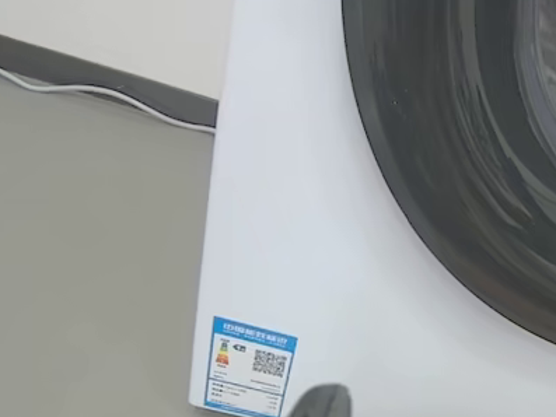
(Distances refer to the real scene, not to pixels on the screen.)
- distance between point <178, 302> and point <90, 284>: 92 millimetres
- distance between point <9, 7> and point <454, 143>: 949 millimetres
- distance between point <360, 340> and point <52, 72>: 804 millimetres
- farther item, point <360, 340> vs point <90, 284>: point <90, 284>
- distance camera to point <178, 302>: 824 millimetres
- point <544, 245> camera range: 475 millimetres
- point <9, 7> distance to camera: 1222 millimetres
